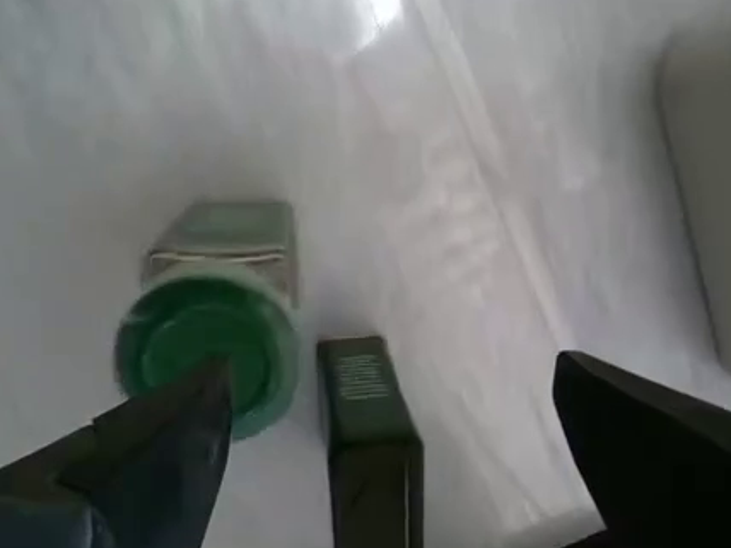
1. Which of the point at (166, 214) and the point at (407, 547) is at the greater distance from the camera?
the point at (166, 214)
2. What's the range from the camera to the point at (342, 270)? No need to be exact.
approx. 241 millimetres
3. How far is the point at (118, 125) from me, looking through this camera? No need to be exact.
approx. 213 millimetres
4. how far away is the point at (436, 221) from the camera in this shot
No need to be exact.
approx. 239 millimetres
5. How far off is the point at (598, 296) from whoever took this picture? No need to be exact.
approx. 258 millimetres
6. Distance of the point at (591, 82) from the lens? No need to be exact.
approx. 231 millimetres
